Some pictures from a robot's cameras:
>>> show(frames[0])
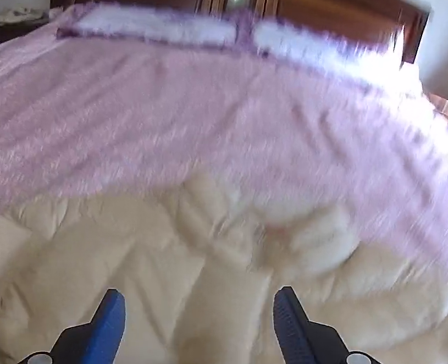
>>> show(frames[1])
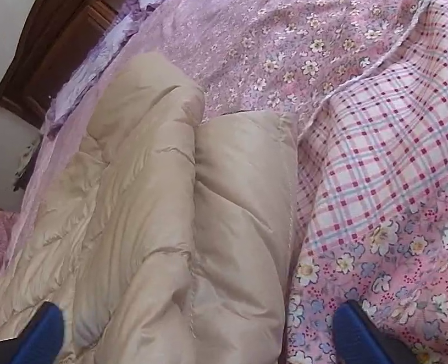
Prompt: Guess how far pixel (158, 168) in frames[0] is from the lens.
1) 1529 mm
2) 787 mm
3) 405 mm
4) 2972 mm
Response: 3)

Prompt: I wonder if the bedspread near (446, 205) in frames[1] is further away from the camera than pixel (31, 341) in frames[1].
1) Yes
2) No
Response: 1)

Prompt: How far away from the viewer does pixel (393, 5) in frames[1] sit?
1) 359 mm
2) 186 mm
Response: 2)

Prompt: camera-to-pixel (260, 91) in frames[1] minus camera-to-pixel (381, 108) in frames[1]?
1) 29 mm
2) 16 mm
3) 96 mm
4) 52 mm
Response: 3)

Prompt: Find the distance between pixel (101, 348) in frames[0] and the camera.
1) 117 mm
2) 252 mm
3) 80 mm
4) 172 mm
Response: 3)

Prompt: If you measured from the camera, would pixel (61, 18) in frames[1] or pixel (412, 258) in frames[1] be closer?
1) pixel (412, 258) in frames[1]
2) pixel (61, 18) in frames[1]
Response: 1)

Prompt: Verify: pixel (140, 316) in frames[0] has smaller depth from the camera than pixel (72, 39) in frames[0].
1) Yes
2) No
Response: 1)

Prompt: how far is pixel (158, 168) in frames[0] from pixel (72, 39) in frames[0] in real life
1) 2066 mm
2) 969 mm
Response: 2)

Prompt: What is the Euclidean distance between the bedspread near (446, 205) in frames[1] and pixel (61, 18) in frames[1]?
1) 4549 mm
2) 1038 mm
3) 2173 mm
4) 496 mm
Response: 3)

